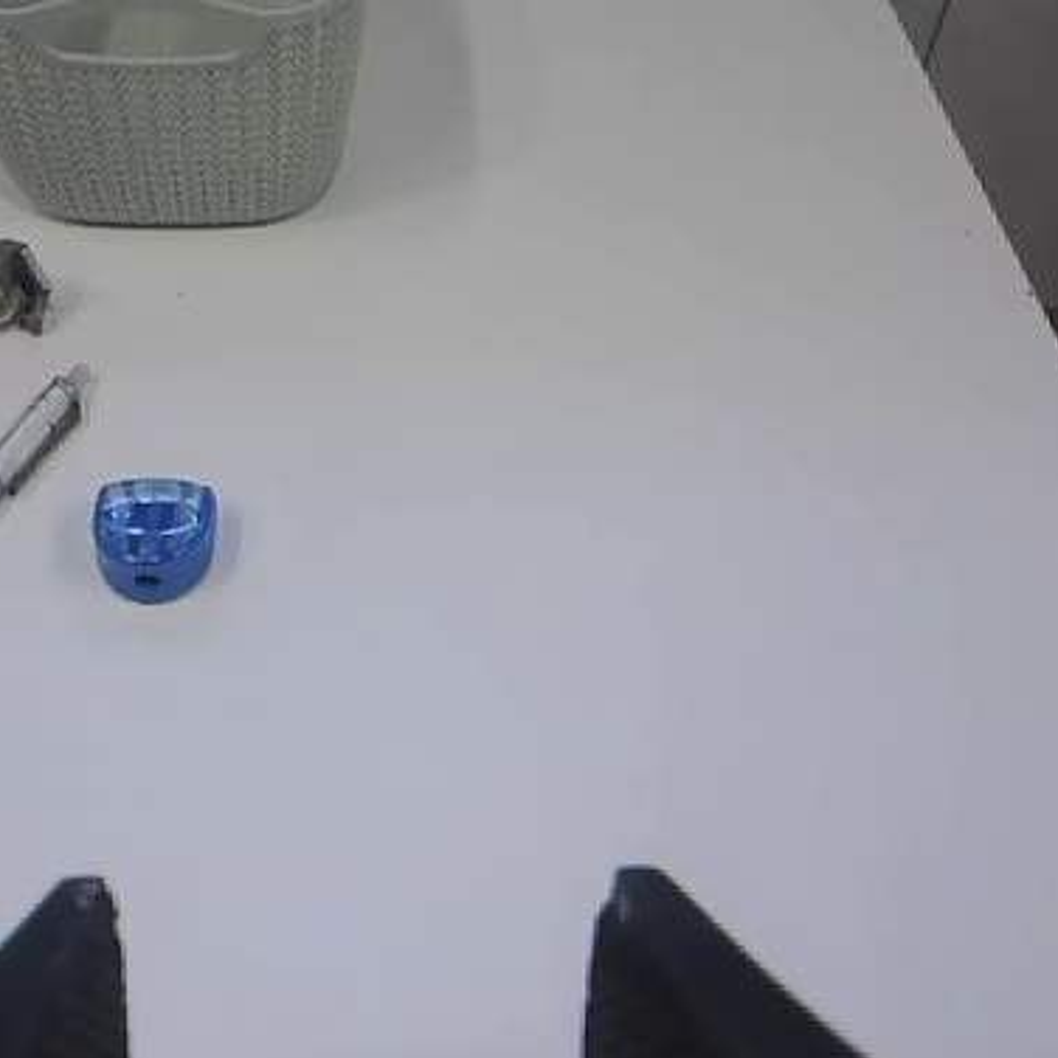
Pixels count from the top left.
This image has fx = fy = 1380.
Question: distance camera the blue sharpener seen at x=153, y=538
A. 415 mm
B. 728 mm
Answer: A

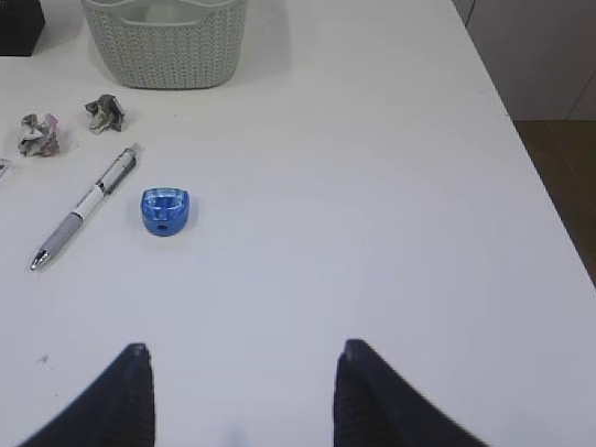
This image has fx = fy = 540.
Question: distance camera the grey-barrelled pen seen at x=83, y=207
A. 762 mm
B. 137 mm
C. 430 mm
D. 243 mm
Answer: C

